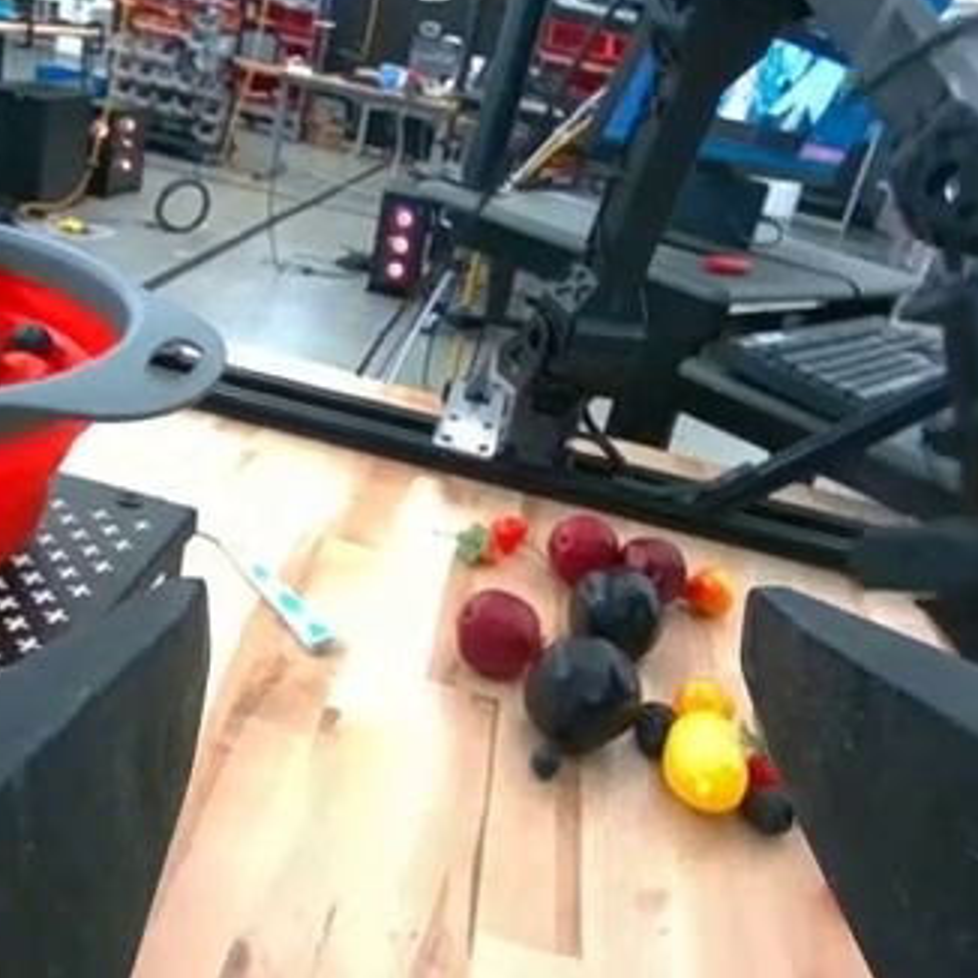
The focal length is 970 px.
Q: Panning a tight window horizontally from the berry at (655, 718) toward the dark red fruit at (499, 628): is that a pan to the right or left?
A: Left
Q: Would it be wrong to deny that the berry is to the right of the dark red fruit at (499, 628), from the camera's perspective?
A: Yes
